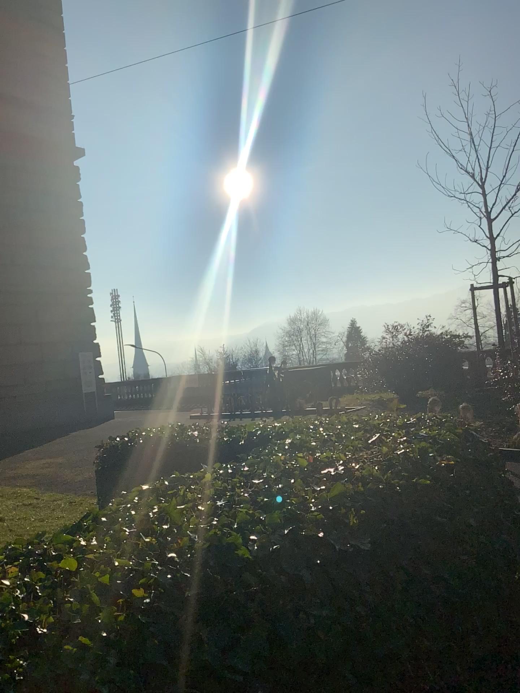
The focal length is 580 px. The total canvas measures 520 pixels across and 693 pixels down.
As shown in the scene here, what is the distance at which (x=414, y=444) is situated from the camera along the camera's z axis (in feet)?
8.79

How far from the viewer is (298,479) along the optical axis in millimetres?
2045

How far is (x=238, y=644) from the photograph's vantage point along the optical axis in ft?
4.10

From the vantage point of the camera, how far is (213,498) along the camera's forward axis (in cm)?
191

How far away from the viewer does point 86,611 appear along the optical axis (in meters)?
1.17

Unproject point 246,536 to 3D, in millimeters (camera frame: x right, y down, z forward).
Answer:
(-34, 552, 1611)

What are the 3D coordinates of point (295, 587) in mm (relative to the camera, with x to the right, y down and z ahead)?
(94, 641, 1485)

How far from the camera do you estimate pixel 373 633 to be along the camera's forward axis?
64.4 inches

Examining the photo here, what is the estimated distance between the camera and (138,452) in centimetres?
458

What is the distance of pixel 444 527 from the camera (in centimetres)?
216

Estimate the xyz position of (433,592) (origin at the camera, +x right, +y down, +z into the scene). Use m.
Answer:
(0.57, 0.83, 1.87)

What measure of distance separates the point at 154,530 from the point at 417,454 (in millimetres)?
1327

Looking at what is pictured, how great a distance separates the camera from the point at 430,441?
2775 mm

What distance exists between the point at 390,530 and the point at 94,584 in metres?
1.06

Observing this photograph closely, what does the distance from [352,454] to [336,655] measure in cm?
100
